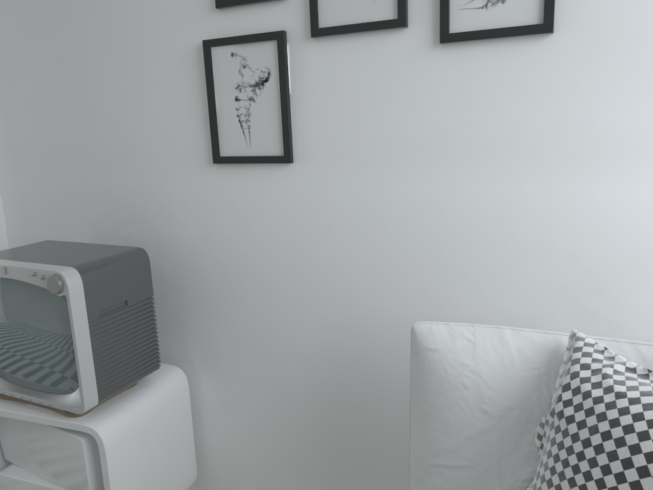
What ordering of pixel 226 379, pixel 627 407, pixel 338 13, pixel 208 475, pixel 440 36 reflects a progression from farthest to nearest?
pixel 208 475
pixel 226 379
pixel 338 13
pixel 440 36
pixel 627 407

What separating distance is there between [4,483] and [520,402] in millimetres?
1365

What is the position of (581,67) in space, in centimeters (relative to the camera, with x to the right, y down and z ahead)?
(49, -34, 108)

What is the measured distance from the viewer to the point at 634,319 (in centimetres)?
113

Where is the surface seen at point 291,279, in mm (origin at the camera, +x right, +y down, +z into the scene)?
(-92, 88, 1463)

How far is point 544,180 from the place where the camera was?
1.15 m

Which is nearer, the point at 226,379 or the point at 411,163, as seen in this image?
the point at 411,163

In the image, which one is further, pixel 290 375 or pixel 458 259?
pixel 290 375

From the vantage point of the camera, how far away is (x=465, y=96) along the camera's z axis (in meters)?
1.18

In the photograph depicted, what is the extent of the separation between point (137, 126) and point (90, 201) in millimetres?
310

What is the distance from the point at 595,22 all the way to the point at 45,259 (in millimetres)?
1308

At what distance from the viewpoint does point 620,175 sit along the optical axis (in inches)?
42.7

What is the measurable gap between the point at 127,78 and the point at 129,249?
1.59ft

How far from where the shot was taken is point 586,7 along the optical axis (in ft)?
3.45

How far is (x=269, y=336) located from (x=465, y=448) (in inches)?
26.7

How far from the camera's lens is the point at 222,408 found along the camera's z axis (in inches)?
65.5

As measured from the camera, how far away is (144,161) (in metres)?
1.60

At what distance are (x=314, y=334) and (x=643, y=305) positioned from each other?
75cm

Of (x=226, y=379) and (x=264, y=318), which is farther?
(x=226, y=379)

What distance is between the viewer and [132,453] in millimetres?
1420

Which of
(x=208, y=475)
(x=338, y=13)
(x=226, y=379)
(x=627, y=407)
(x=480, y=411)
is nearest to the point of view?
(x=627, y=407)

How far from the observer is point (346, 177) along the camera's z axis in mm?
1337

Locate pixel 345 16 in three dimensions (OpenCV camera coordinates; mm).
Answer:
(43, -503, 1248)
